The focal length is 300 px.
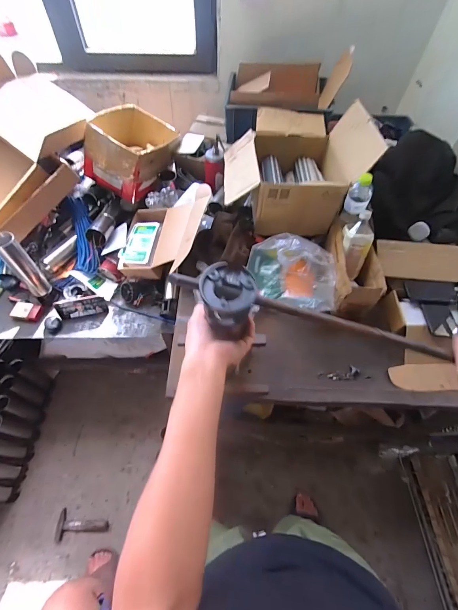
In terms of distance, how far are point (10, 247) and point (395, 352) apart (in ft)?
3.844

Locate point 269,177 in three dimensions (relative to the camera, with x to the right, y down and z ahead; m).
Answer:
(0.141, -0.437, 1.023)

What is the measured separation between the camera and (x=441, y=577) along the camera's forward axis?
110.2 centimetres

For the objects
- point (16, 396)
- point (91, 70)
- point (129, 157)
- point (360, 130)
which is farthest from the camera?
point (91, 70)

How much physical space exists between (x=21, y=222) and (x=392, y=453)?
1.806 meters

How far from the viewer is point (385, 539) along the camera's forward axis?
1262 mm

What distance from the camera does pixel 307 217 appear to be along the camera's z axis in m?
0.983

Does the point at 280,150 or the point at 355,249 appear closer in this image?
the point at 355,249

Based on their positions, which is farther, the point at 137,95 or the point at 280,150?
the point at 137,95

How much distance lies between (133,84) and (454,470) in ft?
6.620

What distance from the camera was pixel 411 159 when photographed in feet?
3.356

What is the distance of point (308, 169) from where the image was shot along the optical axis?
3.422ft

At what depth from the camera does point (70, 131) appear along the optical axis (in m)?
1.051

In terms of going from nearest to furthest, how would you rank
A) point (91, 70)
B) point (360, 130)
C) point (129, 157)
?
point (360, 130) < point (129, 157) < point (91, 70)

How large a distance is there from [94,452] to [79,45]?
1851 millimetres

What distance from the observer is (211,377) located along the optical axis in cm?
37.4

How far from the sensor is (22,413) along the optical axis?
1.307m

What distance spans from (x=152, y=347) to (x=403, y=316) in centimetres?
102.3

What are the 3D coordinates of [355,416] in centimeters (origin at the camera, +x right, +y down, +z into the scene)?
(55.1, 48.5, 129.8)

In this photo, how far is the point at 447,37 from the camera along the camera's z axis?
118.2 cm

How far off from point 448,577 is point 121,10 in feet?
8.380

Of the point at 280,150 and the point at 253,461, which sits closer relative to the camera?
the point at 280,150

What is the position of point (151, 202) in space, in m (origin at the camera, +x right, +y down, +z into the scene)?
(-0.292, -0.387, 1.119)
